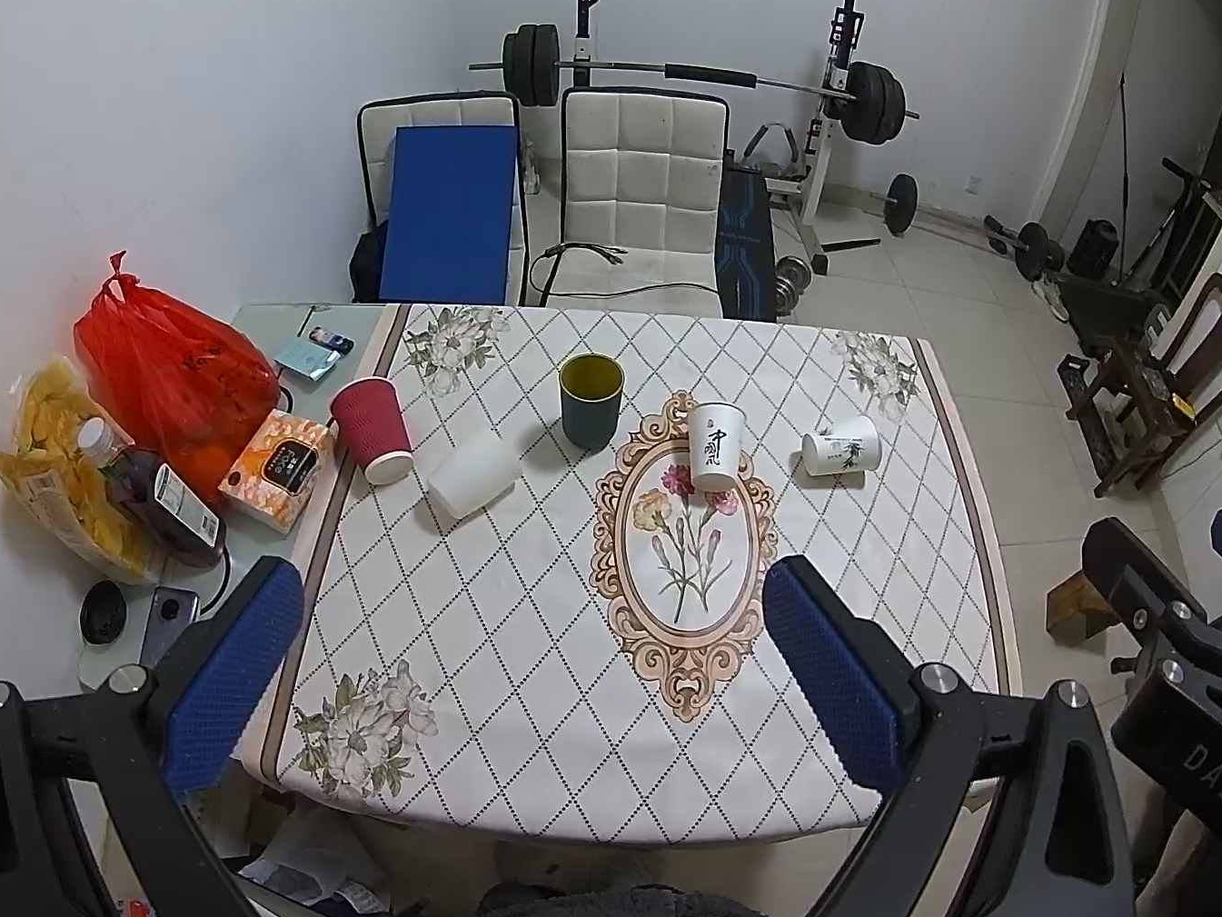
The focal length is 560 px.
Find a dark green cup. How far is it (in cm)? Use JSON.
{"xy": [590, 378], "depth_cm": 63.8}
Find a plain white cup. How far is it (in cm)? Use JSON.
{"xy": [479, 468], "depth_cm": 59.9}
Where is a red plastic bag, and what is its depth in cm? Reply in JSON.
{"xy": [191, 390], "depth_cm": 59.5}
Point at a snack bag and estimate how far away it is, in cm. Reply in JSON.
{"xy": [95, 530], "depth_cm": 46.1}
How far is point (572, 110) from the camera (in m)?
1.184
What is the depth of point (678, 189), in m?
1.278
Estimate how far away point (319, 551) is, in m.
0.599
